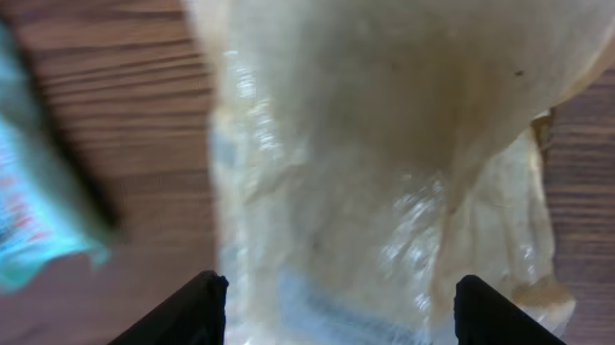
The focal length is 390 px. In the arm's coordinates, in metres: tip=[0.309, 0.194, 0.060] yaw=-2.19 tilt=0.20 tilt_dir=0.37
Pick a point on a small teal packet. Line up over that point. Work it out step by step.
Small teal packet: at (33, 218)
Spot straight below the gripper: (377, 185)
Error right in the image ≈ -0.142 m
Error up in the image ≈ -0.016 m
Image right, in the arm's axes = (cos(yaw), sin(yaw)) = (cos(-2.19), sin(-2.19)) = (-0.580, -0.814)
Image up, in the arm's axes = (-sin(yaw), cos(yaw)) = (0.814, -0.580)
Move = error right × image right + error up × image up = -0.142 × (-0.580, -0.814) + (-0.016) × (0.814, -0.580) = (0.069, 0.125) m
Target = tip + move = (0.309, 0.194) + (0.069, 0.125) = (0.378, 0.319) m
Distance to move = √(0.069² + 0.125²) = 0.143 m
Lined up already (within 0.02 m)? 0.143 ≥ 0.02, so no
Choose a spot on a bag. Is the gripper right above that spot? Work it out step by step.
Bag: at (394, 42)
Spot straight below the gripper: (377, 185)
Error right in the image ≈ 0.004 m
Error up in the image ≈ 0.055 m
Image right, in the arm's axes = (cos(yaw), sin(yaw)) = (cos(-2.19), sin(-2.19)) = (-0.580, -0.814)
Image up, in the arm's axes = (-sin(yaw), cos(yaw)) = (0.814, -0.580)
Move = error right × image right + error up × image up = 0.004 × (-0.580, -0.814) + 0.055 × (0.814, -0.580) = (0.042, -0.035) m
Target = tip + move = (0.309, 0.194) + (0.042, -0.035) = (0.351, 0.159) m
Distance to move = √(0.042² + (-0.035)²) = 0.055 m
Lined up (within 0.02 m)? 0.055 ≥ 0.02, so no
